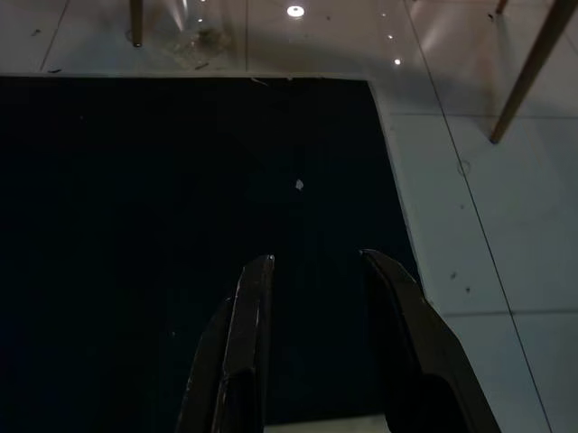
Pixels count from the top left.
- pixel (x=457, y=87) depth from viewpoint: 106.1 cm
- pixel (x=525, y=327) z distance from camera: 75.6 cm
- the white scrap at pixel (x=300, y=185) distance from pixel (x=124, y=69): 57.0 cm
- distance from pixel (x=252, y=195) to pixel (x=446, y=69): 72.6 cm
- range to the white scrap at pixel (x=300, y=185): 84.8 cm
